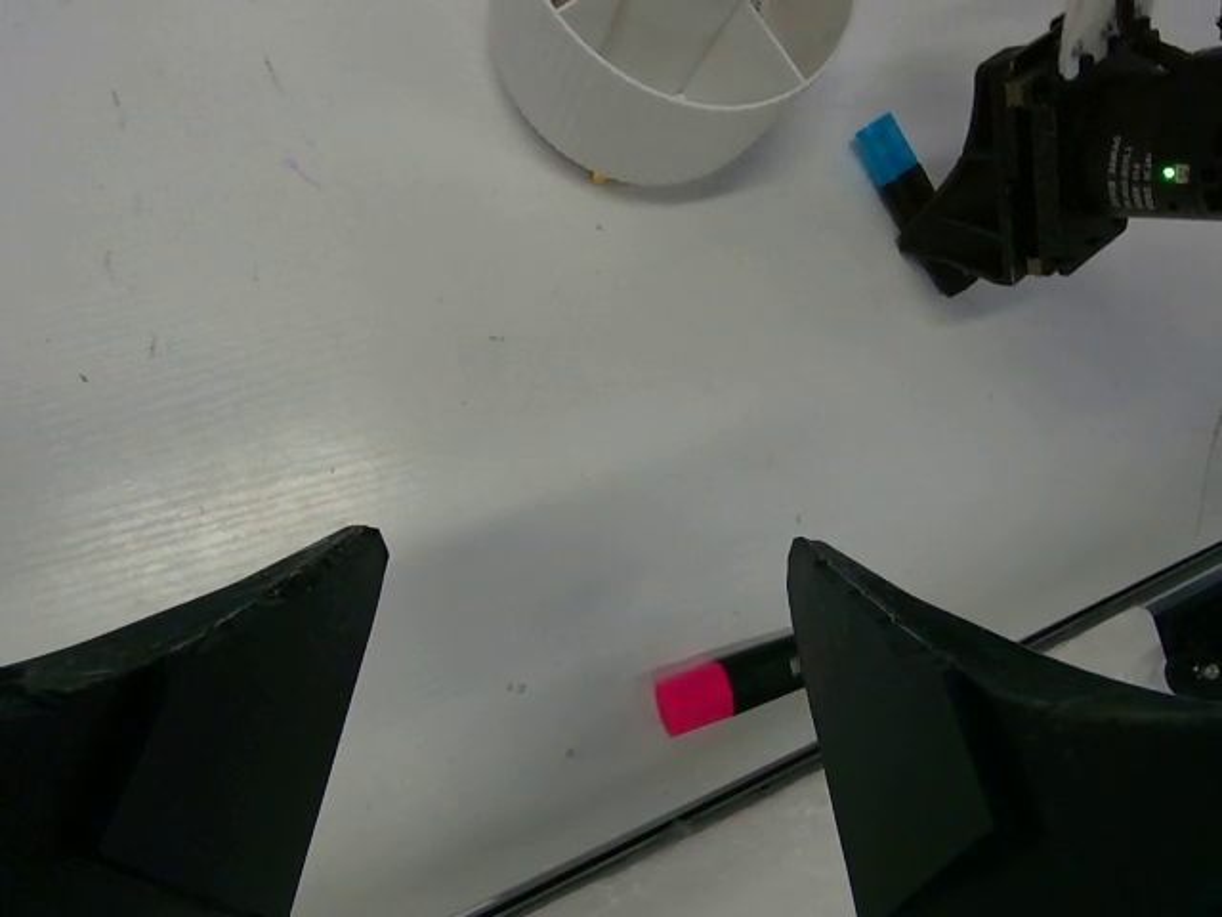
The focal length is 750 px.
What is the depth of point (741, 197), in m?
0.394
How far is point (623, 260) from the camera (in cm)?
37.1
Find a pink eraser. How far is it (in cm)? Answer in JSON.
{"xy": [694, 698], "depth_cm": 34.6}
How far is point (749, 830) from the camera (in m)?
0.361
